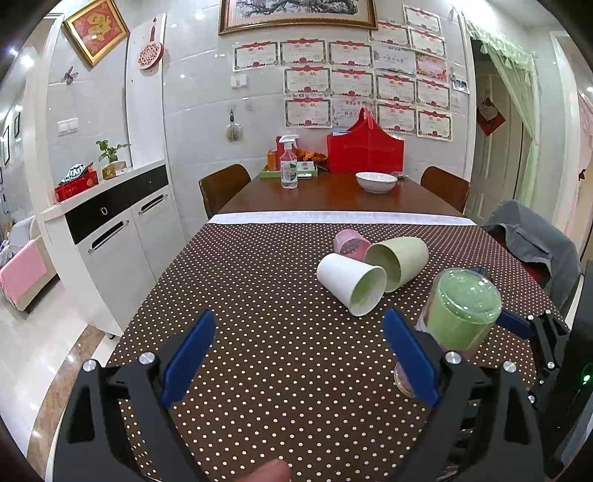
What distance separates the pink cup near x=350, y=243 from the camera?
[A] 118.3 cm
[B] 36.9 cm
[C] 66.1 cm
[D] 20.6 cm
[B] 36.9 cm
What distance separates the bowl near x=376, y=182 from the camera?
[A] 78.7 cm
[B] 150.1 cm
[A] 78.7 cm
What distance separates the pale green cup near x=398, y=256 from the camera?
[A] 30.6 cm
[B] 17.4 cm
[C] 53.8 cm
[A] 30.6 cm
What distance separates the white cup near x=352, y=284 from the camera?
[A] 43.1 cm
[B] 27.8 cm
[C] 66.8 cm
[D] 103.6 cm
[B] 27.8 cm
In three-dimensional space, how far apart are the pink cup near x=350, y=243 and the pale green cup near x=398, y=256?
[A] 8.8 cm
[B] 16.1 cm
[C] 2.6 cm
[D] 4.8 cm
[A] 8.8 cm
